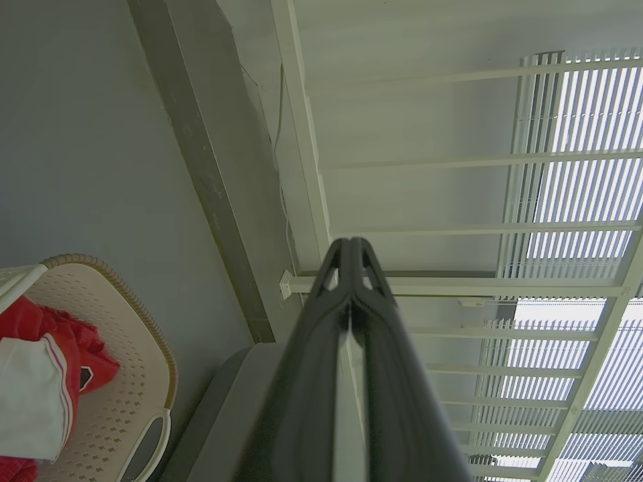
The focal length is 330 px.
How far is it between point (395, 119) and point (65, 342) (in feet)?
2.851

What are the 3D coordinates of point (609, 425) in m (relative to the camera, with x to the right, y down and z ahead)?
(1.221, 0.788, 1.292)

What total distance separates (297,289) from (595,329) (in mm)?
924

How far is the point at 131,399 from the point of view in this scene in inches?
18.29

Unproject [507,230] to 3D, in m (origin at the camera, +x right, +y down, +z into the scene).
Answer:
(0.471, -0.027, 0.801)

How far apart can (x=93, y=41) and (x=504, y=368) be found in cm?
136.4

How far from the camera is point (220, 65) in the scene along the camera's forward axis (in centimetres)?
70.9

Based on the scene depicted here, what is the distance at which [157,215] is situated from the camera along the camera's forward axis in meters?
0.624

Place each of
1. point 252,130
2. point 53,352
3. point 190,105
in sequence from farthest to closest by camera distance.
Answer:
point 252,130 → point 190,105 → point 53,352

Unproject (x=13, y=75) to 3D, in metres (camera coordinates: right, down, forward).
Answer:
(-0.375, -0.201, 0.385)

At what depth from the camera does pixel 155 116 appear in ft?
2.019

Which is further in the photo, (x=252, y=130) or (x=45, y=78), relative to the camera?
(x=252, y=130)

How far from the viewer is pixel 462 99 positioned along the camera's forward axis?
0.844 meters

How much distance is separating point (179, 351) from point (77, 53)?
54.8 centimetres

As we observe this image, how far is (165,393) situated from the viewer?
468 millimetres

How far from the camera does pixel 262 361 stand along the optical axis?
28.65 inches

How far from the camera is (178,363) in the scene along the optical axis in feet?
2.226

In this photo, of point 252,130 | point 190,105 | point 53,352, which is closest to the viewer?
point 53,352

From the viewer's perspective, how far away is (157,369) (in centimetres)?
47.5

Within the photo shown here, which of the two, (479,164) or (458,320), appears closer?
(479,164)

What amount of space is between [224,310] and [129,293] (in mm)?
460

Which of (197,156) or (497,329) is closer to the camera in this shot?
(197,156)

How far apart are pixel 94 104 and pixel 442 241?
0.938 m
